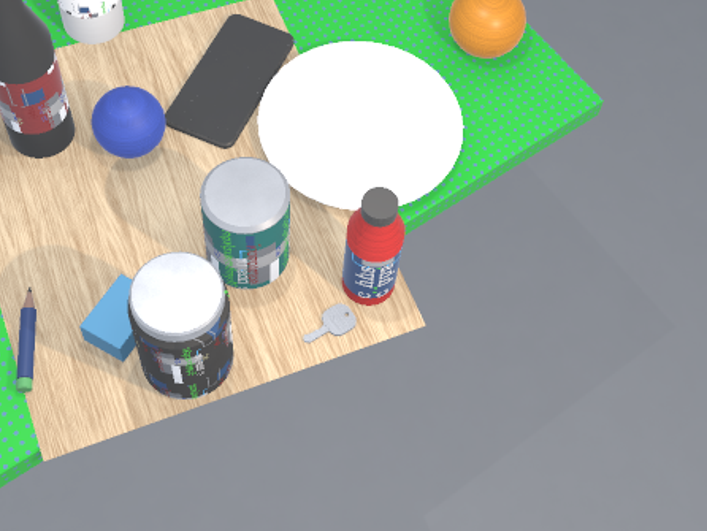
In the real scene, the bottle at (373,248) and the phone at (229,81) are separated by 28.5 cm, point to point.
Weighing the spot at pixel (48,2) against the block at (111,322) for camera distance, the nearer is the block at (111,322).
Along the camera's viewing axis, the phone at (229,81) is 111.7 cm out.
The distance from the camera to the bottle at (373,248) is 93.1 cm.
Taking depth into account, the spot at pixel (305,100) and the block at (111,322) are 29.8 cm apart.
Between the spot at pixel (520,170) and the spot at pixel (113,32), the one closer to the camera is the spot at pixel (113,32).
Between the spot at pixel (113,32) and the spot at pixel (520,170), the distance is 103.1 cm.
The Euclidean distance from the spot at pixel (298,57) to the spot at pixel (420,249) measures 83.7 cm.
